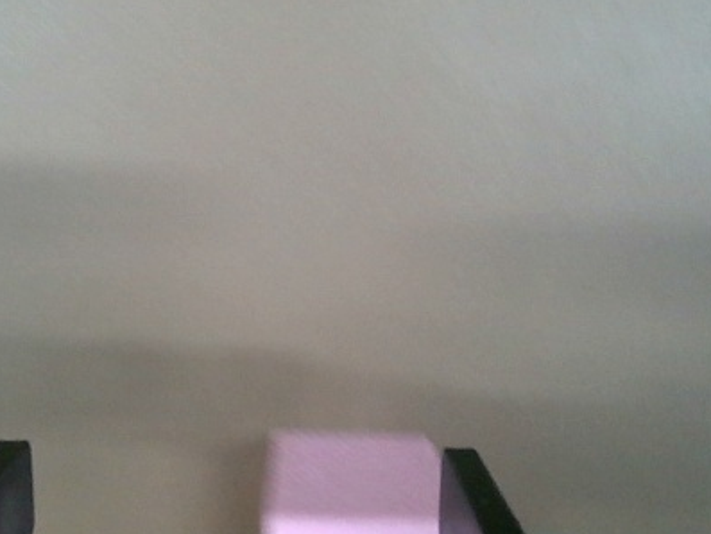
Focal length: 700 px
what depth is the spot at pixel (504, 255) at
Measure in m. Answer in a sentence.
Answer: From the lens, the spot at pixel (504, 255) is about 0.261 metres away.
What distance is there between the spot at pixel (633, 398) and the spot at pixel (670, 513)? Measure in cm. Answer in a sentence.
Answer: The real-world distance between the spot at pixel (633, 398) and the spot at pixel (670, 513) is approximately 4.9 centimetres.
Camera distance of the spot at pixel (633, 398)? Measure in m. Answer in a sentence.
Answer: The distance from the camera to the spot at pixel (633, 398) is 0.275 metres.
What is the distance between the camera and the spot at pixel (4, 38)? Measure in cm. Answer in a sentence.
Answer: In camera coordinates, the spot at pixel (4, 38) has a depth of 23.4 centimetres.
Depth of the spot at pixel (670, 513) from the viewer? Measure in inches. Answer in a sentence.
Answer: From the viewpoint of this photo, the spot at pixel (670, 513) is 11.2 inches away.
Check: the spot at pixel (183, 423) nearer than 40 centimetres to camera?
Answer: Yes
